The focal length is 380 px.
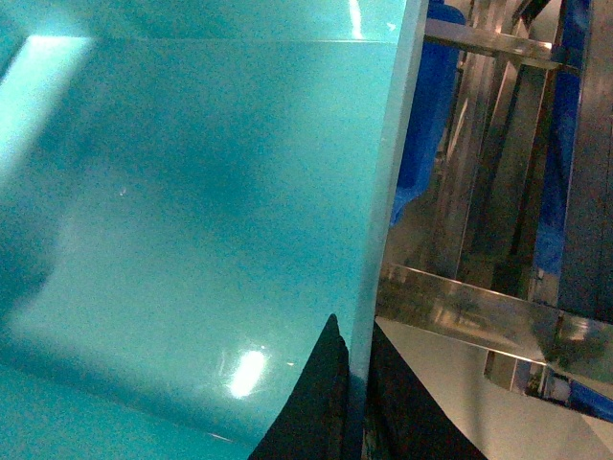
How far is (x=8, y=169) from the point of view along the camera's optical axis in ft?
0.768

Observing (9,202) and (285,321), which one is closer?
(285,321)

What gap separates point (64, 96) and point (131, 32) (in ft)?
0.196

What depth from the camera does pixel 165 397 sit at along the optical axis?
173 mm

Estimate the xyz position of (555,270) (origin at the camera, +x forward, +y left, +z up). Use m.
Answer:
(0.268, -0.169, -0.023)

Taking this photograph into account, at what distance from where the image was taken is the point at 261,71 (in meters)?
0.216

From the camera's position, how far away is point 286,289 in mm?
177

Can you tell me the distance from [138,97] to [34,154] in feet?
0.242

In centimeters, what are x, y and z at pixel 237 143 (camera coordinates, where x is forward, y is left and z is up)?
(20.8, 4.2, 5.1)

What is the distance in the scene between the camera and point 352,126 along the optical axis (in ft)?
0.640

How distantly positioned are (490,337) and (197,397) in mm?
174

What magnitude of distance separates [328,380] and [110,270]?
167 millimetres

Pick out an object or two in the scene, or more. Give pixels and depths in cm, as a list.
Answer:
- bin (191,191): 20.4 cm
- shelf rail (460,307): 23.7 cm

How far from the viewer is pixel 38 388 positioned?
200mm

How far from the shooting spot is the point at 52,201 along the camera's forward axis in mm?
221

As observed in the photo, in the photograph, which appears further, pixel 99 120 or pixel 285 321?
pixel 99 120

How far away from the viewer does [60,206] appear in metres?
0.218

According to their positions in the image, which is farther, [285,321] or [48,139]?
[48,139]
